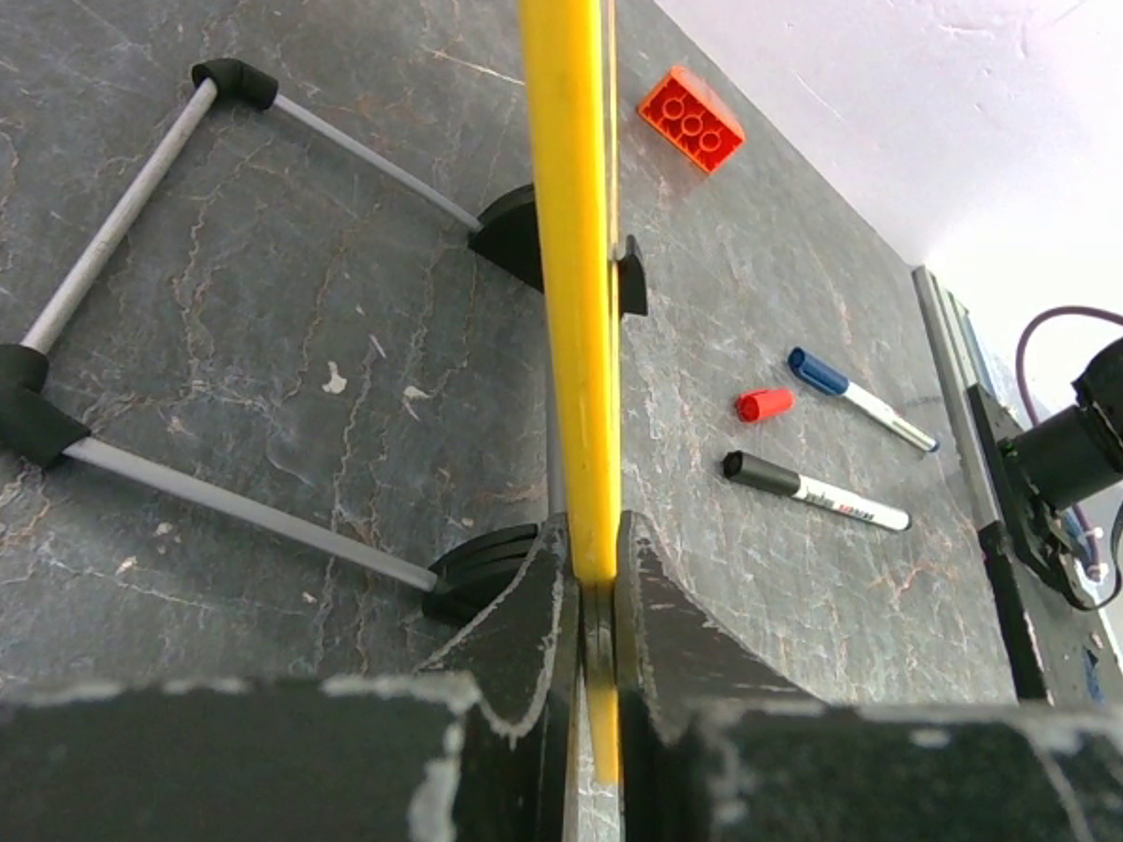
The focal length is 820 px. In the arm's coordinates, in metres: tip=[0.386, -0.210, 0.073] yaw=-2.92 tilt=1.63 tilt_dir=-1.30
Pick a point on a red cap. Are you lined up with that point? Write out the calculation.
Red cap: pixel (762, 404)
Where the gripper would land if lowered straight down: (423, 671)
Gap right in the picture: about 0.139 m
Gap up in the picture: about 0.174 m
Picture right, in the arm's axes = (cos(yaw), sin(yaw)) = (cos(-2.92), sin(-2.92)) = (-0.976, -0.220)
Picture up, in the arm's axes = (-sin(yaw), cos(yaw)) = (0.220, -0.976)
Move = gap right * picture right + gap up * picture up = 0.139 * (-0.976, -0.220) + 0.174 * (0.220, -0.976) = (-0.097, -0.200) m
New position = tip + move = (0.386, -0.210) + (-0.097, -0.200) = (0.289, -0.410) m
Distance to move = sqrt((-0.097)^2 + (-0.200)^2) = 0.222 m
Lined up (within 0.02 m)? 0.222 >= 0.02, so no
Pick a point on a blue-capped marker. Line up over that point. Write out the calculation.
Blue-capped marker: pixel (807, 366)
Where the gripper would land if lowered straight down: (423, 671)
Gap right in the picture: about 0.189 m
Gap up in the picture: about 0.237 m
Picture right, in the arm's axes = (cos(yaw), sin(yaw)) = (cos(-2.92), sin(-2.92)) = (-0.976, -0.220)
Picture up, in the arm's axes = (-sin(yaw), cos(yaw)) = (0.220, -0.976)
Move = gap right * picture right + gap up * picture up = 0.189 * (-0.976, -0.220) + 0.237 * (0.220, -0.976) = (-0.132, -0.273) m
New position = tip + move = (0.386, -0.210) + (-0.132, -0.273) = (0.254, -0.483) m
Distance to move = sqrt((-0.132)^2 + (-0.273)^2) = 0.303 m
Lined up already (within 0.02 m)? 0.303 >= 0.02, so no
